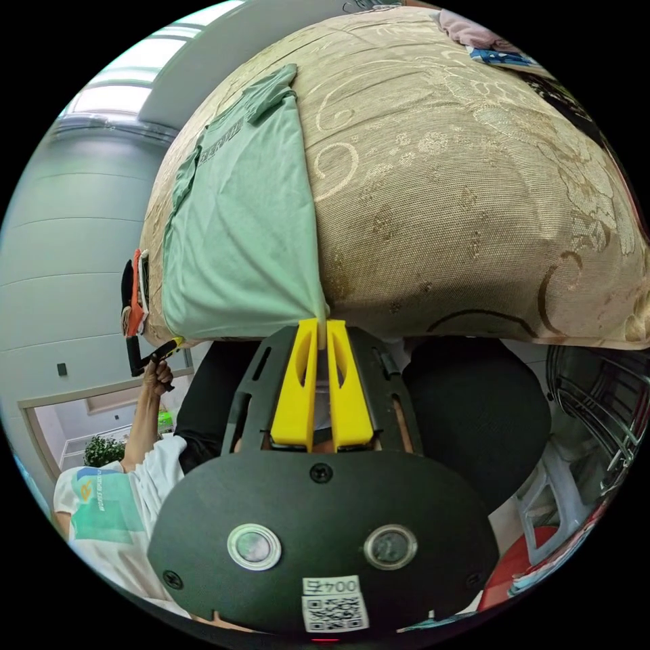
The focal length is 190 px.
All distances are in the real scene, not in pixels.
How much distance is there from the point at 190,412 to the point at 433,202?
0.532m

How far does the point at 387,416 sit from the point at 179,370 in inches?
83.88

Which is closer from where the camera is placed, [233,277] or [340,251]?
[340,251]

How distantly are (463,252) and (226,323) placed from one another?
31.3cm

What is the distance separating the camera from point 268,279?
0.197 m

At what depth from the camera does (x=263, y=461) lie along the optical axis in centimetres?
4.6

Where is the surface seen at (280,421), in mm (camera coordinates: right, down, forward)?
(-17, 34, 64)

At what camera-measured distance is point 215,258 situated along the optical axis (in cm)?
25.3

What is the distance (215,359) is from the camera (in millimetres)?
428

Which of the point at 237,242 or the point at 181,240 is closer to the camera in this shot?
the point at 237,242

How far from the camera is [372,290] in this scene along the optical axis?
0.163 metres

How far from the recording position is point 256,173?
201mm

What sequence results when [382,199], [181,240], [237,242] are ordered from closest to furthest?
[382,199], [237,242], [181,240]

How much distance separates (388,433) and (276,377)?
0.171 ft

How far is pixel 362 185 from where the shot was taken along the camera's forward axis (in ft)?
0.444

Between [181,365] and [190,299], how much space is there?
1814mm

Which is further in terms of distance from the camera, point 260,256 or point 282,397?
point 260,256

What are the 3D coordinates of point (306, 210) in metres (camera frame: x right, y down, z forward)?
(-0.020, -0.115, 0.161)

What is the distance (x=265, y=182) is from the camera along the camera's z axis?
0.192 m

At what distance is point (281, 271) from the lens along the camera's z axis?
18.4cm

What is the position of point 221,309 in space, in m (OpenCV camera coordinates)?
(-0.158, -0.032, 0.256)

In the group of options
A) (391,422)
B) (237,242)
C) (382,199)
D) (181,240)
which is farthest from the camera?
(181,240)
